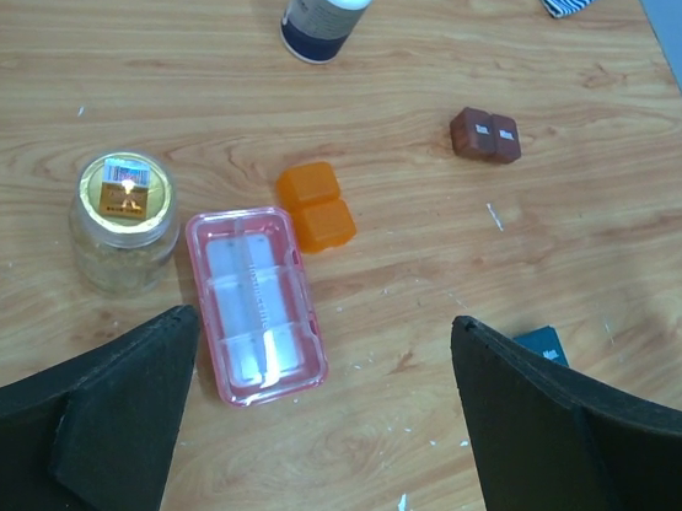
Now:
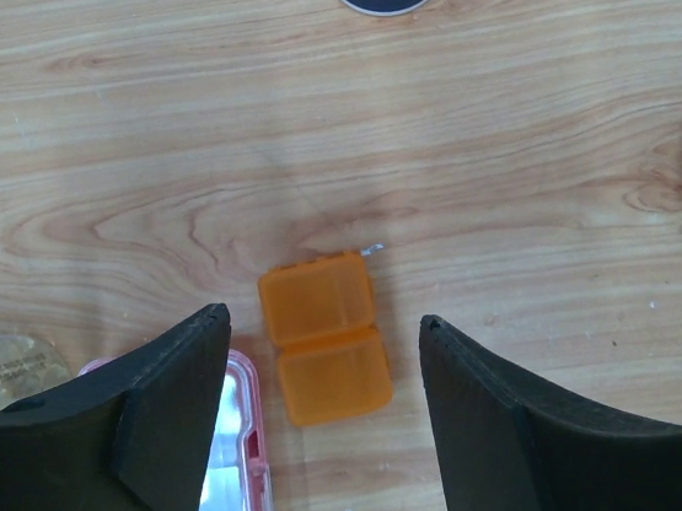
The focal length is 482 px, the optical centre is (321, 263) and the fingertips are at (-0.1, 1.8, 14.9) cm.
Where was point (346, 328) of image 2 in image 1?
[332, 193]
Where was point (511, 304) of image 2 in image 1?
[393, 196]
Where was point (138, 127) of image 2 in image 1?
[189, 101]
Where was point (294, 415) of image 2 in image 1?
[315, 236]
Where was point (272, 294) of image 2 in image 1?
[293, 176]
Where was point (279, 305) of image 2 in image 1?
[298, 181]
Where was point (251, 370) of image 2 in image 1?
[287, 215]
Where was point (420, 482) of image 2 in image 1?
[371, 287]
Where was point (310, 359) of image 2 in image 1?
[317, 208]
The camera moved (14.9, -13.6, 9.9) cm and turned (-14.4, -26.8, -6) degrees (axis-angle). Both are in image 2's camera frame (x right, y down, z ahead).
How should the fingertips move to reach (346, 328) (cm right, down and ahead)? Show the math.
In image 1: (332, 193)
Lens distortion: small
With the camera's turn undone = (332, 193) rotated by (14.4, 26.8, 6) degrees = (608, 55)
Shift in y = 55 - 328 = -273 px
Pixels from centre = 55 - 263 = -208 px
Depth = (focal length * move down - pixels from centre * move ahead) / shift = (482 * (-13.6) - (-208) * 9.9) / (-273) = (-6555.2 - (-2059.2)) / (-273) = -4496 / (-273) = 16.5 cm
Right of the camera = (x - centre x) * depth / focal length = (346 - 321) * 16.5 / 482 = 0.9 cm
Down from the camera = (y - centre y) * depth / focal length = (328 - 263) * 16.5 / 482 = 2.2 cm
Offset = (right, down, depth) - fingertips = (0.9, 2.2, 16.5) - (-0.1, 1.8, 14.9) = (1.0, 0.4, 1.6) cm
Is that point where the fingertips would close? maybe
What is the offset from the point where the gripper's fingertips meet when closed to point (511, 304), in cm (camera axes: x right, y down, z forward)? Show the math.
In image 1: (393, 196)
Lens distortion: small
With the camera's turn undone = (393, 196) rotated by (14.4, 26.8, 6) degrees = (699, 57)
Shift in y = 57 - 304 = -247 px
Pixels from centre = 57 - 263 = -206 px
Depth = (focal length * move down - pixels from centre * move ahead) / shift = (482 * (-13.6) - (-206) * 9.9) / (-247) = (-6555.2 - (-2039.4)) / (-247) = -4515.8 / (-247) = 18.3 cm
Right of the camera = (x - centre x) * depth / focal length = (511 - 321) * 18.3 / 482 = 7.2 cm
Down from the camera = (y - centre y) * depth / focal length = (304 - 263) * 18.3 / 482 = 1.6 cm
Offset = (right, down, depth) - fingertips = (7.2, 1.6, 18.3) - (-0.1, 1.8, 14.9) = (7.3, -0.2, 3.4) cm
Is that point where the fingertips would close? no
